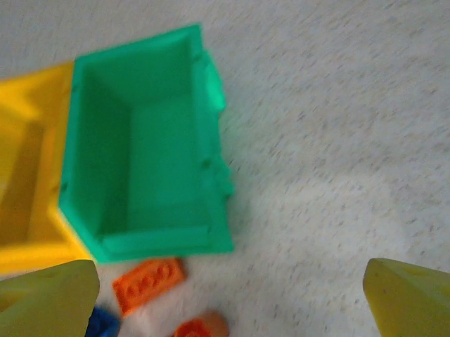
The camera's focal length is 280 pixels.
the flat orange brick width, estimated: 3 cm
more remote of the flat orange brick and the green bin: the green bin
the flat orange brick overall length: 7 cm
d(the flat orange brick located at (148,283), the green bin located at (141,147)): 14 cm
